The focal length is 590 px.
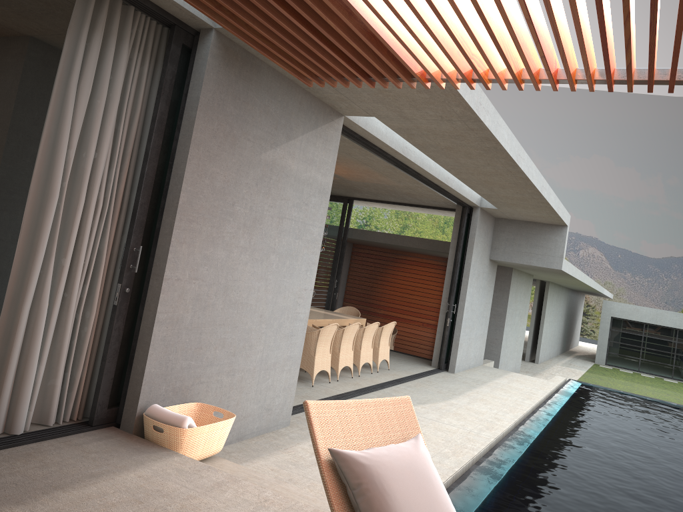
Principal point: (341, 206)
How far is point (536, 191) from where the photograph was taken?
29.0 ft

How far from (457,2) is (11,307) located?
10.6 feet

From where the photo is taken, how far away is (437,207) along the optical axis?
1282 cm

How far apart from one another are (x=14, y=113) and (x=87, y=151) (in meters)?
1.90

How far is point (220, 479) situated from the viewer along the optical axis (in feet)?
11.8

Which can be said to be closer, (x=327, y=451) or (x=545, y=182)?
(x=327, y=451)

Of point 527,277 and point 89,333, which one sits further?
point 527,277

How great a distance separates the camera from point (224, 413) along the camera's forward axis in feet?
14.9

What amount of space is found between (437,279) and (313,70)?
41.8ft

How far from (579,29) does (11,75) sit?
489 centimetres

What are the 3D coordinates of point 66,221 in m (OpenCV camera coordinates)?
(-1.84, 0.10, 3.95)

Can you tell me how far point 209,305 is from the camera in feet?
15.4

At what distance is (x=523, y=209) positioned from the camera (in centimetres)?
1087

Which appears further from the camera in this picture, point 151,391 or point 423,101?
point 423,101

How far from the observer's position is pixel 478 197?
11451mm

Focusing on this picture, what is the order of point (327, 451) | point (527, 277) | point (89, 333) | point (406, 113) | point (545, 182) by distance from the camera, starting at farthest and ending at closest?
point (527, 277), point (545, 182), point (406, 113), point (89, 333), point (327, 451)

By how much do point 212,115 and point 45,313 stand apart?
1.80 m

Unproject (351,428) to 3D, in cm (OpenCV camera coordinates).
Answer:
(4, 97, 257)

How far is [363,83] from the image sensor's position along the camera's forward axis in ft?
16.6

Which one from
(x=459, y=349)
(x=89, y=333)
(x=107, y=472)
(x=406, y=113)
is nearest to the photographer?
(x=107, y=472)

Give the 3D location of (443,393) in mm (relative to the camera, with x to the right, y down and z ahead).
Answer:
(1589, 2905, 9146)

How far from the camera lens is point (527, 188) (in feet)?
28.5

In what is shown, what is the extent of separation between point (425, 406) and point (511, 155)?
3.61m
